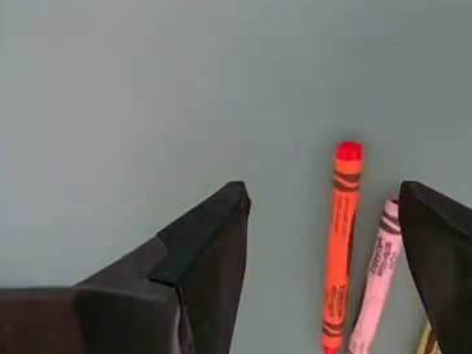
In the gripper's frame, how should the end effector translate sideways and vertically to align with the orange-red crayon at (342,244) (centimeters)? 1.0 centimeters to the right, then 3.2 centimeters down
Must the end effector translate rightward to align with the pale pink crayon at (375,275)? yep
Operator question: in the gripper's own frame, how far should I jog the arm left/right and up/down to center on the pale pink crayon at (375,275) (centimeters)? 2.2 centimeters to the right, then 4.6 centimeters down
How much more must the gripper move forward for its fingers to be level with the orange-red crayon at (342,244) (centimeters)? 2.8 centimeters
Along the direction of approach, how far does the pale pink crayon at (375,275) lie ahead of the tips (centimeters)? 2.9 centimeters
